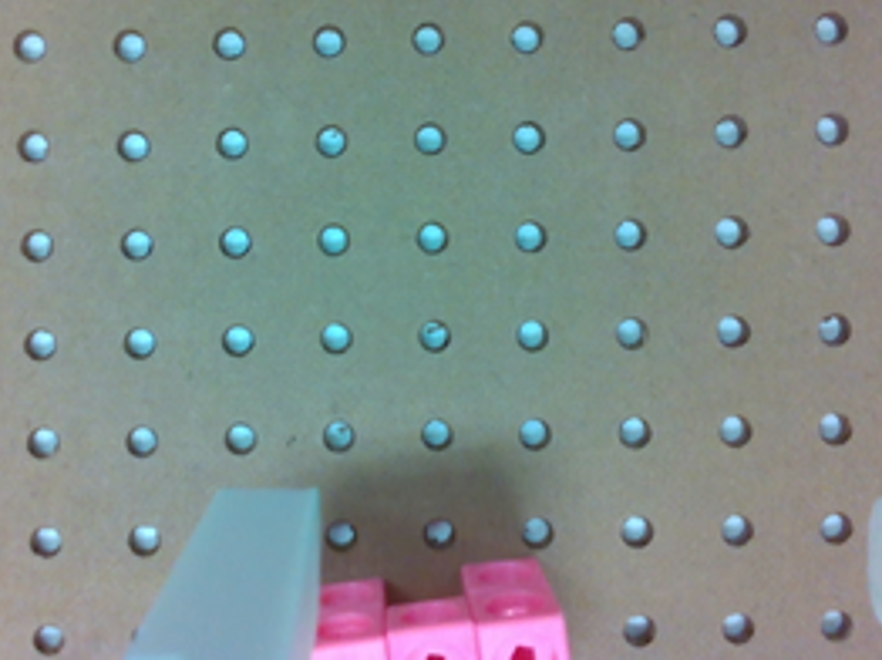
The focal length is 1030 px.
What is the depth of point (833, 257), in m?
0.26
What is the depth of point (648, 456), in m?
0.26
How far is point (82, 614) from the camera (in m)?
0.27
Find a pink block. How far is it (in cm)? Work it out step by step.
Pixel: (446, 621)
Edges: (388, 628), (472, 628)
Size in the image = 472 - 388 = 84 px
Physical size ≈ 1.9 cm
Depth = focal length × physical size / size in the image = 1030 × 1.9 / 84 = 23.3 cm
